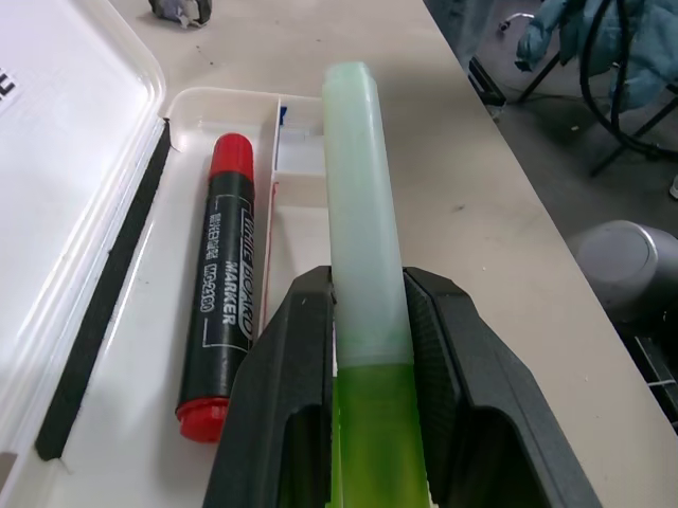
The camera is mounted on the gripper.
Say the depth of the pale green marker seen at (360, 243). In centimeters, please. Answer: 9.2 centimeters.
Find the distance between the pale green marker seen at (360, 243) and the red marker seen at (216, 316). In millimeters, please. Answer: 51 millimeters.
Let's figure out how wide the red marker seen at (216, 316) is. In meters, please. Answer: 0.017 meters.
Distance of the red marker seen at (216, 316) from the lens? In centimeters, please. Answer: 11.7 centimeters.
